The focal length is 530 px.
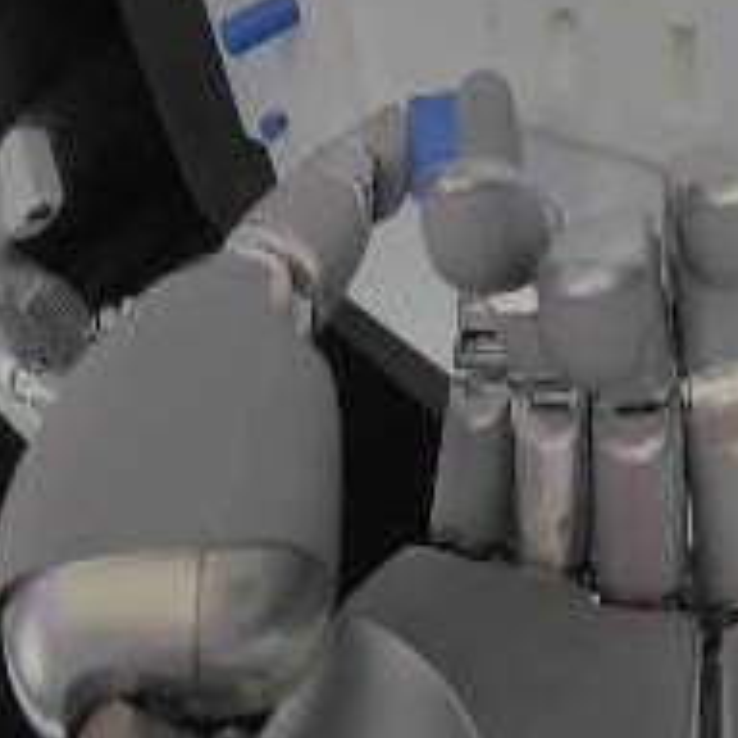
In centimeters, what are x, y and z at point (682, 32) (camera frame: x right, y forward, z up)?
(7.8, 10.3, 6.5)

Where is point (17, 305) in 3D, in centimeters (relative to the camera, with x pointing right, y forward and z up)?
(-21.4, 28.1, 2.3)

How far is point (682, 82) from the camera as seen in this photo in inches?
4.36

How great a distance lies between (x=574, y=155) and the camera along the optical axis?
0.161m

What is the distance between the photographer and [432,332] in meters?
0.319

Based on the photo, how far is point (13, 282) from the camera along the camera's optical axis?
0.286 metres

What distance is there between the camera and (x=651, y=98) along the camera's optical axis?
0.394 feet

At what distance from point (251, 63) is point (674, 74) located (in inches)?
9.85

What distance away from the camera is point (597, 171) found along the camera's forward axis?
0.510ft

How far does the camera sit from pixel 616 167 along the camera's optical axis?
14.9 centimetres

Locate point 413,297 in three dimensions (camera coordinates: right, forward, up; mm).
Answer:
(27, 316, 34)

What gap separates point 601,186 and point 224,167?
421mm

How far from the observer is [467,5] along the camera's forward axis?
6.13 inches

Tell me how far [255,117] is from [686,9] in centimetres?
28.2

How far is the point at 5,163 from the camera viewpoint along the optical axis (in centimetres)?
27.4
